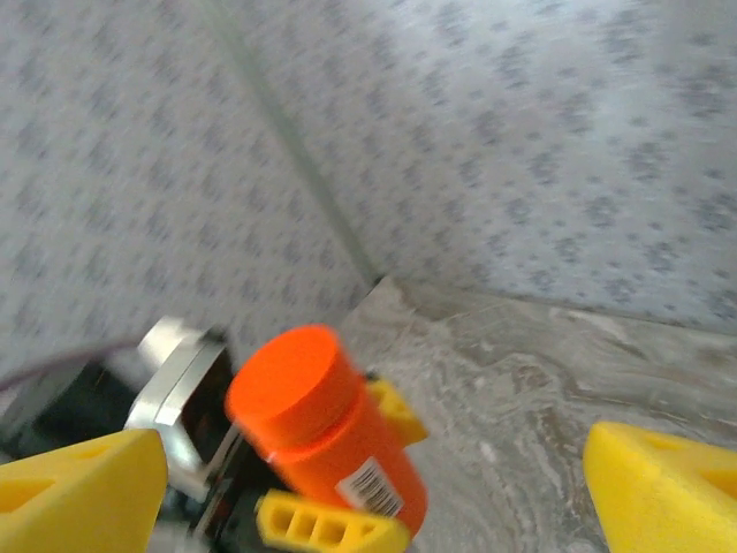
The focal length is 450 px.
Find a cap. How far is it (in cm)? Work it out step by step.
Pixel: (285, 371)
Endpoints: (248, 436), (339, 344)
Apparent size = √((339 − 248)² + (436 − 344)²) = 129 px
Real size ≈ 4.9 cm
Distance = focal length × real size / apparent size = 450 × 4.9 / 129 = 17.1 cm
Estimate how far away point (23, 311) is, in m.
0.65
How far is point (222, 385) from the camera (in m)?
0.20
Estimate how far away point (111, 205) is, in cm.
70.8
